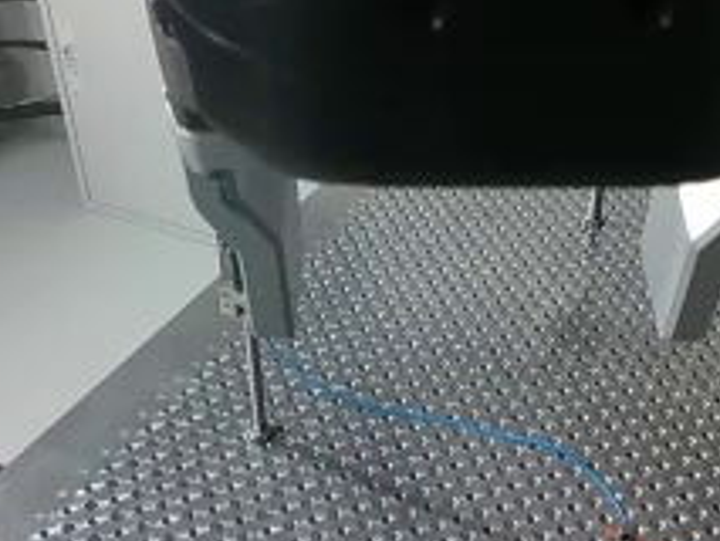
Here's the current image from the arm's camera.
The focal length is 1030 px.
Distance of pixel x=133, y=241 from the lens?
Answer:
Roughly 215.1 centimeters.
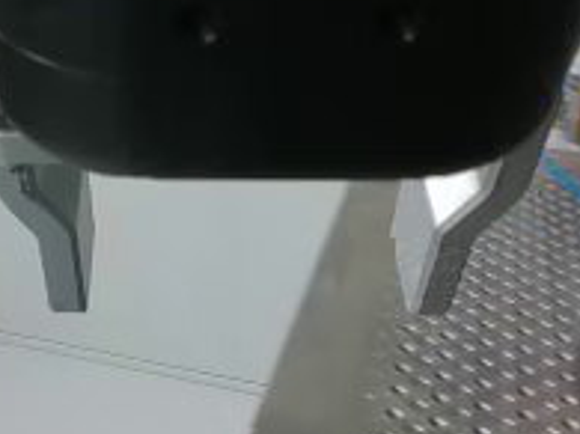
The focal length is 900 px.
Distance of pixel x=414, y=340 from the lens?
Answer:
Roughly 51.1 centimeters.
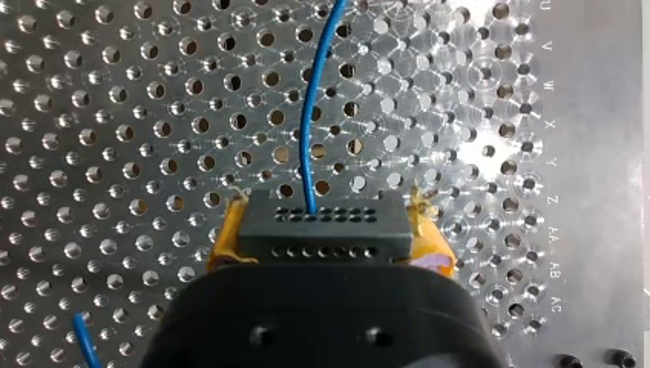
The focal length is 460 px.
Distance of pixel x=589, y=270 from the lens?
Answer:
Roughly 25.6 centimeters.
